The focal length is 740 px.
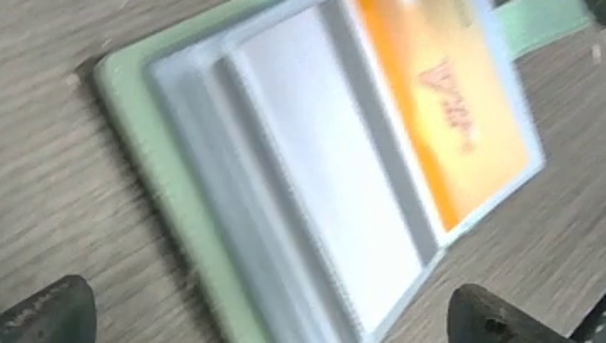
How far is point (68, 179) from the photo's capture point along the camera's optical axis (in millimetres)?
172

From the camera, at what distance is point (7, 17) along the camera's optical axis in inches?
6.55

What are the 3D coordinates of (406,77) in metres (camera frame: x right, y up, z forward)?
(0.032, 0.029, 0.229)

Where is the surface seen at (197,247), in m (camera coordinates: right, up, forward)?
(-0.028, -0.020, 0.193)

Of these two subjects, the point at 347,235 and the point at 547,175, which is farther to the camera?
the point at 547,175

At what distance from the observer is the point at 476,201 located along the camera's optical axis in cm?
25.0

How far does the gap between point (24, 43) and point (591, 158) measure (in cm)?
25.1

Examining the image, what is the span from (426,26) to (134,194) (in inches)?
4.45

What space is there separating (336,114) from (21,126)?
0.083m

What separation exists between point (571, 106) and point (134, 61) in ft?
0.682

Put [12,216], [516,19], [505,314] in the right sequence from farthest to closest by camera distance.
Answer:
[516,19], [12,216], [505,314]

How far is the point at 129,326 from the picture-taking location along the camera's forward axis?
178mm

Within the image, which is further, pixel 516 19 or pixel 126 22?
pixel 516 19

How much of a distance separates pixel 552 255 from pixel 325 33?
156 millimetres

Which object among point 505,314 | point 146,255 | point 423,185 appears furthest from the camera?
point 423,185

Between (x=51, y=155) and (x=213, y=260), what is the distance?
2.02 inches

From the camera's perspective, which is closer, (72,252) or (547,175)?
(72,252)

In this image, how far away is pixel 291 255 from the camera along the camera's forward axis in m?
0.198

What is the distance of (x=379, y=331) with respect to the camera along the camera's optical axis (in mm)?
205

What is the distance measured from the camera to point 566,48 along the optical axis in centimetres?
32.3

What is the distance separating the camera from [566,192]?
0.313 metres

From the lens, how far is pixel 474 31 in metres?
0.257

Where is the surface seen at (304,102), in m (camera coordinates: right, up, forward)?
(0.000, 0.018, 0.198)
